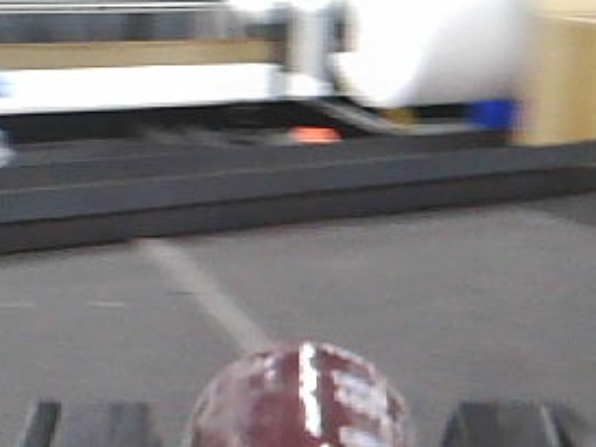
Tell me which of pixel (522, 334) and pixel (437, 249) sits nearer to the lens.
pixel (522, 334)

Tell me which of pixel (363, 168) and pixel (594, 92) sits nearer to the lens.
pixel (363, 168)

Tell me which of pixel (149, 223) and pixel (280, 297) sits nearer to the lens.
pixel (280, 297)

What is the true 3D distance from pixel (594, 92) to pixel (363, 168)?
about 0.57m

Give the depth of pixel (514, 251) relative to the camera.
about 1.30m

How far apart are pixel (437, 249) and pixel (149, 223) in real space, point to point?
about 0.36m

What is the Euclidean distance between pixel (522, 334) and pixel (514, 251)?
about 0.26m

